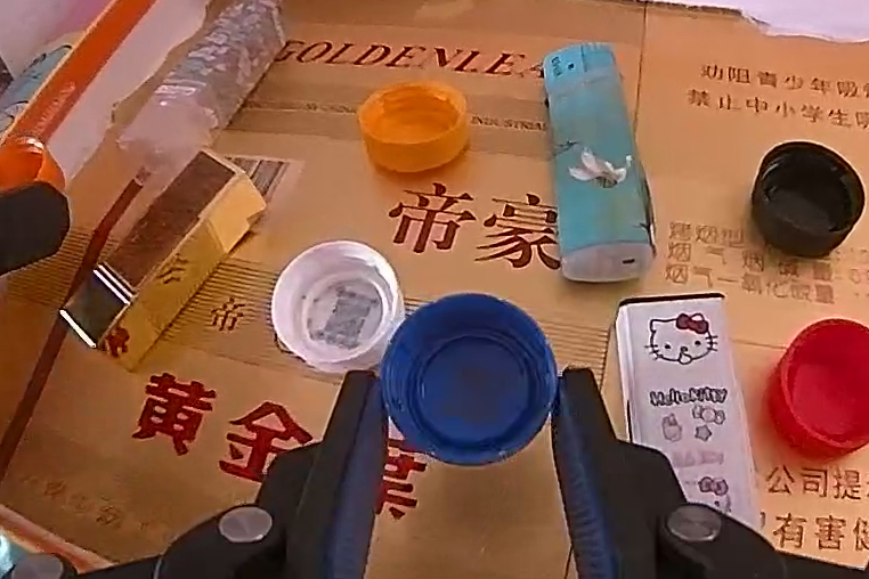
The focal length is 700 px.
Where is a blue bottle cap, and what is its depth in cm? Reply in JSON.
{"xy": [469, 377], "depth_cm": 12.3}
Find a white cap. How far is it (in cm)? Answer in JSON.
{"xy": [335, 301], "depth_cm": 16.1}
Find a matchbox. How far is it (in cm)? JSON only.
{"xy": [191, 257], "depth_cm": 16.9}
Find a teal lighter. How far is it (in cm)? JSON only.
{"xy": [593, 178], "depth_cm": 17.1}
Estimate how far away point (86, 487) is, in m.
0.147
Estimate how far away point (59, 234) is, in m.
0.156
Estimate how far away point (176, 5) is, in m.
0.257
